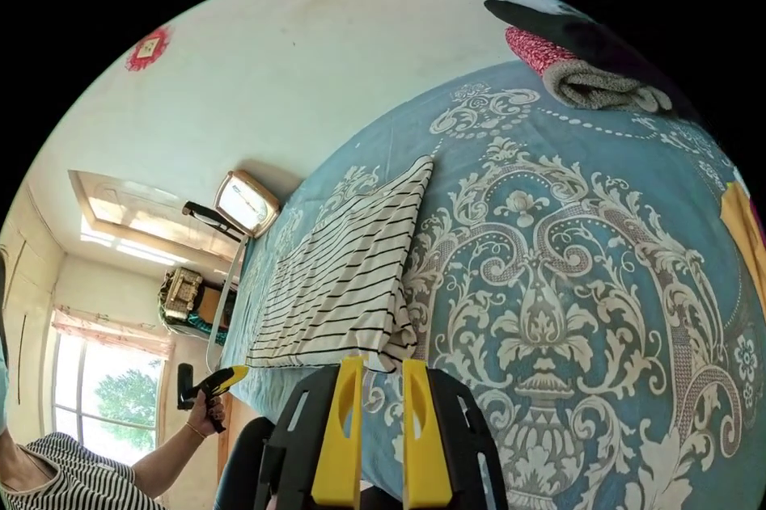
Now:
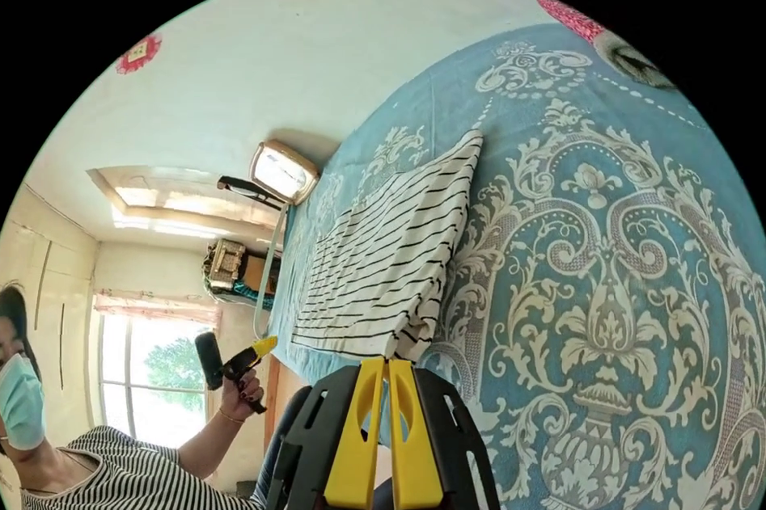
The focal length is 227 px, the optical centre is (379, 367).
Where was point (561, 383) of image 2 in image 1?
[501, 379]
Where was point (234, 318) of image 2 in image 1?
[186, 350]
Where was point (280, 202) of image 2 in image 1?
[240, 234]
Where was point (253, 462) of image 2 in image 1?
[202, 506]
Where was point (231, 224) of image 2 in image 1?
[191, 252]
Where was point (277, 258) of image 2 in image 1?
[232, 290]
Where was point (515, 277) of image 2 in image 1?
[453, 293]
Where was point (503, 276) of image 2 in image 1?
[442, 293]
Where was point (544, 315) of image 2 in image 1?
[480, 322]
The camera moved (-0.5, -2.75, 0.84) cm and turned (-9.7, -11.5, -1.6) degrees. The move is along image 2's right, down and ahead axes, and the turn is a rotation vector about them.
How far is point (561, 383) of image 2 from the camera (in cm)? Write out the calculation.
Match in image 1: (501, 379)
Lens distortion: too large to triangulate
Depth by eye ≈ 14.7 cm
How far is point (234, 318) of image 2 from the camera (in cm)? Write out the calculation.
Match in image 1: (186, 350)
Lens distortion: too large to triangulate
Depth by eye ≈ 288.2 cm
